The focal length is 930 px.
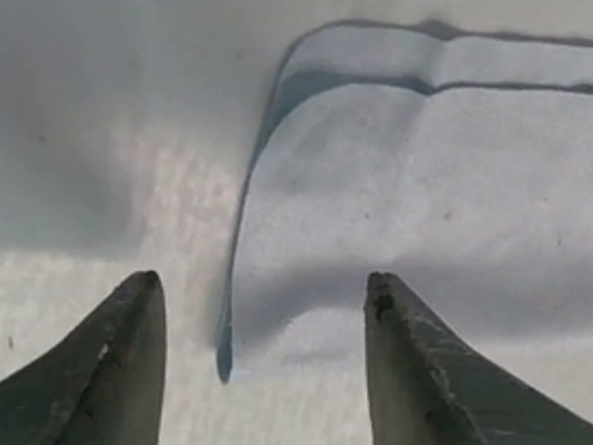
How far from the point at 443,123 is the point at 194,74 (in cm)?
4.8

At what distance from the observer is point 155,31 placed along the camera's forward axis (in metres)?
0.14

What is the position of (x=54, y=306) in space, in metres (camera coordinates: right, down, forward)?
(-0.041, 0.014, 0.157)

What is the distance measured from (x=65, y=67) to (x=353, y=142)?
5.2 cm

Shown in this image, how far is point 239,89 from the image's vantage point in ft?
0.48

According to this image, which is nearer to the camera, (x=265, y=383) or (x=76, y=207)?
(x=76, y=207)

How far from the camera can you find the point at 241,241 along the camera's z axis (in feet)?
0.54

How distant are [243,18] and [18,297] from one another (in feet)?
0.20

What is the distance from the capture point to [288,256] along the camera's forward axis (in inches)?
6.67

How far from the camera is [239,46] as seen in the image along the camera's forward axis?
142 millimetres

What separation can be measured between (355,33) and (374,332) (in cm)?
4.8

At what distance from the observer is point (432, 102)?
6.35 inches

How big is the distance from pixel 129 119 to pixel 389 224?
5.6 centimetres

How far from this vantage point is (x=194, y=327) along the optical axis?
172 millimetres

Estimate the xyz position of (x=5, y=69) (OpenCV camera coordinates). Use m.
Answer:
(-0.042, -0.022, 0.131)

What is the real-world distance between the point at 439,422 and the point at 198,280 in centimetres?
8.5

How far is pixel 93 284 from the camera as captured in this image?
15.8cm

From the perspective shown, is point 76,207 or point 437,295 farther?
point 437,295

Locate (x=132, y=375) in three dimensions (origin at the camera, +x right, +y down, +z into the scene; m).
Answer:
(-0.020, 0.018, 0.111)

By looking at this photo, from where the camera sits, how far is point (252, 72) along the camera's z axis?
0.14 metres
